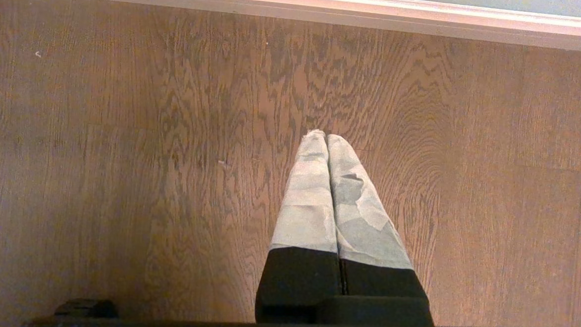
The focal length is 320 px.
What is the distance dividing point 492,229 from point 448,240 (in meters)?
0.08

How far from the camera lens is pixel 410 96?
55.6 centimetres

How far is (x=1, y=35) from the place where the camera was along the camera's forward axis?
21.71 inches

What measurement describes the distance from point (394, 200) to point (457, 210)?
12.0 cm

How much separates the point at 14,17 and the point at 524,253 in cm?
100.4

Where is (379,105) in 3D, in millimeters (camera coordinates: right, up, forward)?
(156, 102, 557)

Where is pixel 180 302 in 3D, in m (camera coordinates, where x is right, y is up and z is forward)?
(-0.196, -0.248, 0.571)

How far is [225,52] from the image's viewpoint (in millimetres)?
554

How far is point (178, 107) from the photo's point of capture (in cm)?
55.7

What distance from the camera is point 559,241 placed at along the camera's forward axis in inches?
22.86

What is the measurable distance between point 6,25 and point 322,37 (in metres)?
0.55

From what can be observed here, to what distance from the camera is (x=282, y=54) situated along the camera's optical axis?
55.4 cm

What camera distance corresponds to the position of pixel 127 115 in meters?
0.56

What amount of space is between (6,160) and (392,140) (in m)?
0.68

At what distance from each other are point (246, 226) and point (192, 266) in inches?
4.75

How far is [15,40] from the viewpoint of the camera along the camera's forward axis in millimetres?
552

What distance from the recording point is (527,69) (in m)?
0.56

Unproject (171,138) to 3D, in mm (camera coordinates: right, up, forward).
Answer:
(-209, 43, 559)
